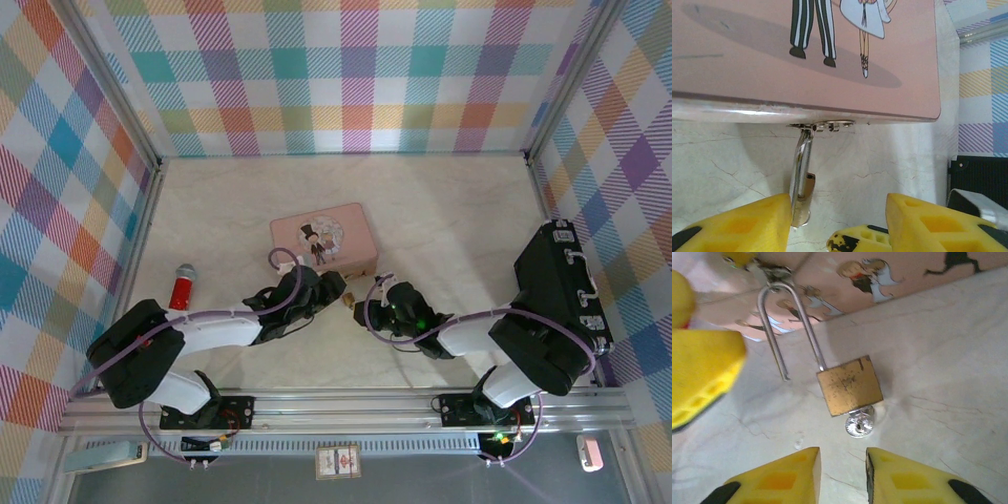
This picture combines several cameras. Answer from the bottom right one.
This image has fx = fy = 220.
Input: quick q: the brass padlock near (x=850, y=386) farther from cam than point (x=790, y=460)? Reply YES or NO.
Output: YES
Input: Is the gap between the camera and the pink case near (x=898, y=277) smaller than 170 mm? Reply YES or NO.
Output: YES
Input: Can you measure the pink case near (x=898, y=277) to the brass padlock near (x=850, y=386)? Roughly is fine.
Output: roughly 62 mm
Input: distance camera point (x=981, y=276)
Roughly is fine.
Output: roughly 104 mm
Input: How far away from the viewer does point (x=924, y=416) sit? Roughly is fine.
Output: roughly 106 mm
Input: How far does the camera sit from point (x=843, y=403)? Roughly is fine.
Output: roughly 113 mm
Input: Estimate the true distance between point (x=981, y=276) and point (x=894, y=442). Roughly is fine.
Output: roughly 92 mm
Input: Which is nearer to us in this shot, point (x=894, y=442) or point (x=807, y=371)?
Output: point (x=894, y=442)
